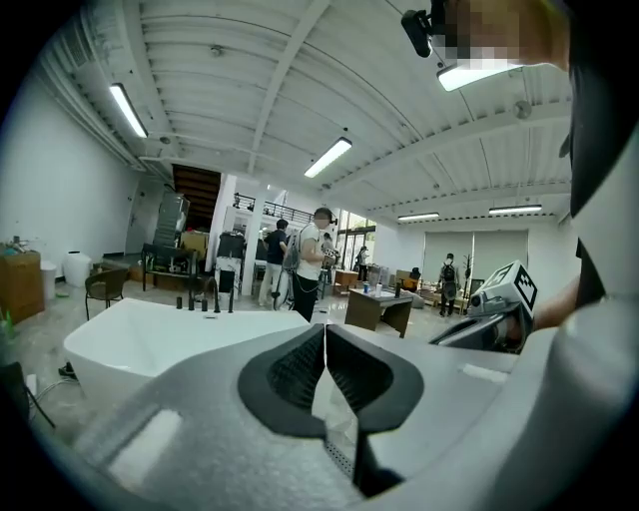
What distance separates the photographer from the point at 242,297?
276.3 cm

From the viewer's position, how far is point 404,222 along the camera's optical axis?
496.7 cm

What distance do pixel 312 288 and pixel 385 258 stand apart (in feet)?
14.02

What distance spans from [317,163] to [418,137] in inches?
62.37

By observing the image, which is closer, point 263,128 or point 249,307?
point 263,128

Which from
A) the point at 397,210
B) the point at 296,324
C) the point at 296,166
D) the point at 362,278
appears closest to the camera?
the point at 296,324

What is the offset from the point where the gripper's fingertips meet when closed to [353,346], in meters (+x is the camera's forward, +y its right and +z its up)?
(-0.034, 0.010, 0.000)

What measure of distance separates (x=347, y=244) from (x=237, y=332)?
446.2 centimetres

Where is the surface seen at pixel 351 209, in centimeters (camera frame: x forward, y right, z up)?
(454.9, 92.7, 136.0)

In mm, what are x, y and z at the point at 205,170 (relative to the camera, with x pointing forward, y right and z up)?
(2827, -2833, 1998)

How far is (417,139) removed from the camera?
1637 millimetres

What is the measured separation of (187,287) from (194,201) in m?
2.43

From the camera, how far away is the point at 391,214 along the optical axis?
4514 mm

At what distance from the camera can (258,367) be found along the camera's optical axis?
0.06m

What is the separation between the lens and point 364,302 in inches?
64.45

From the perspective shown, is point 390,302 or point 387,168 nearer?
point 390,302

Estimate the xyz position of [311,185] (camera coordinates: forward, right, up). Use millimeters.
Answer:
(3755, -296, 1778)

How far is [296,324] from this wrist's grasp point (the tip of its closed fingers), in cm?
113.0

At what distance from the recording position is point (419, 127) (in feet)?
4.66

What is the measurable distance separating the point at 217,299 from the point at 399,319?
2273 mm

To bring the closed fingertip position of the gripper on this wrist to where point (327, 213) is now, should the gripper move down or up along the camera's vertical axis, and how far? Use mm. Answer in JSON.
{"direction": "up", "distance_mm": 479}

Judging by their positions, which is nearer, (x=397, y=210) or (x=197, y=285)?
(x=197, y=285)

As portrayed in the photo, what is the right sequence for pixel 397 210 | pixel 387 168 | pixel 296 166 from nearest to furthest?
pixel 387 168
pixel 296 166
pixel 397 210

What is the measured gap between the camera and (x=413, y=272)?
192.57 inches

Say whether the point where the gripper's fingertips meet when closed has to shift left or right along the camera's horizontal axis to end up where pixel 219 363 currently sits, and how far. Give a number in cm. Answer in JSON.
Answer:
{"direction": "left", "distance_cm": 6.0}

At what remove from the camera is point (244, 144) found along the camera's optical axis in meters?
2.15

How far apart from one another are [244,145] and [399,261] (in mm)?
5480
